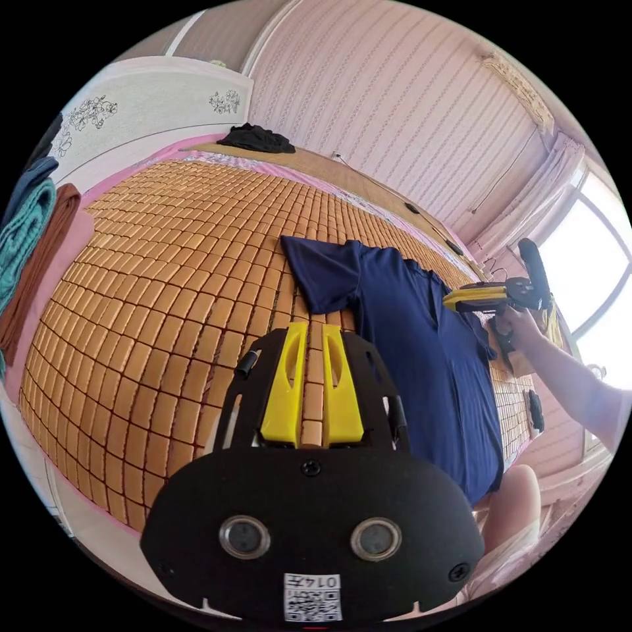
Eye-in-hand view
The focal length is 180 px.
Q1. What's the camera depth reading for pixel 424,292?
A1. roughly 44.9 cm

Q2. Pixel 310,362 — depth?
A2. roughly 22.1 cm

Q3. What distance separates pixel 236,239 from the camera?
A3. roughly 28.7 cm

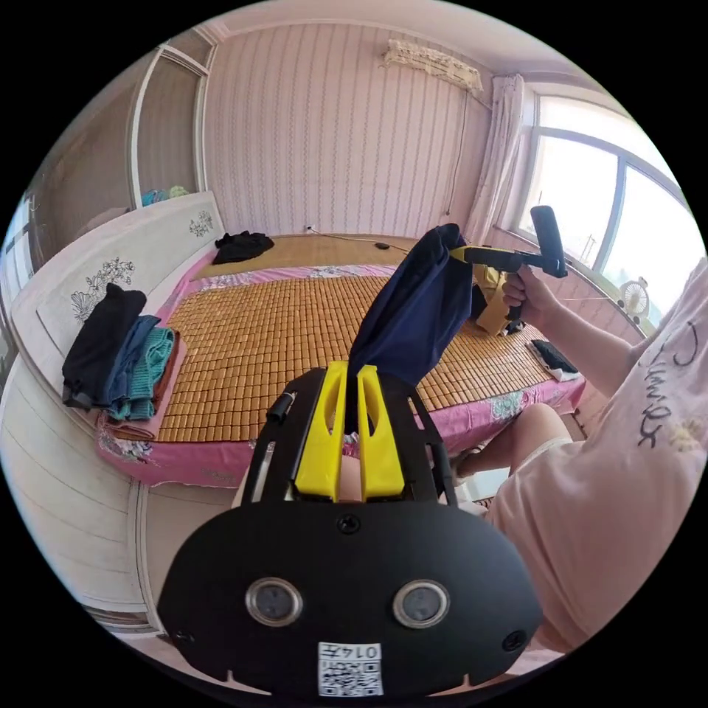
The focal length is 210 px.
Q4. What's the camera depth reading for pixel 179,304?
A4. roughly 84.0 cm

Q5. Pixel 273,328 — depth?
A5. roughly 74.8 cm

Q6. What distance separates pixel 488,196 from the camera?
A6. roughly 152.2 cm

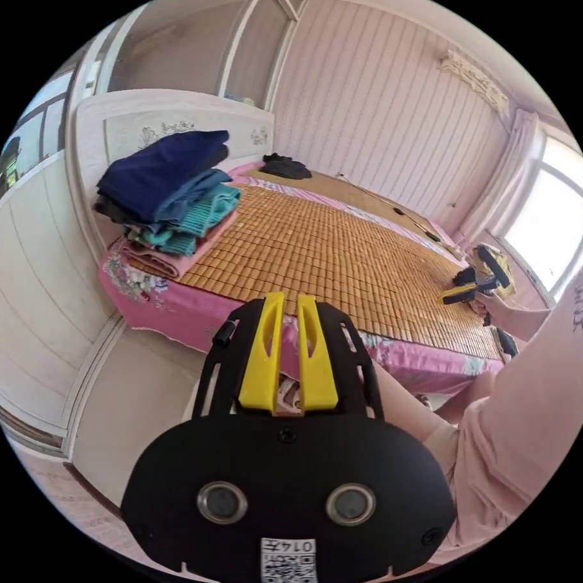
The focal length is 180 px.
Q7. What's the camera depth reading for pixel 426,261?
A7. roughly 90.1 cm

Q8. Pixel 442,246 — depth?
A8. roughly 126.7 cm

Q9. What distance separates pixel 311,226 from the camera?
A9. roughly 79.6 cm

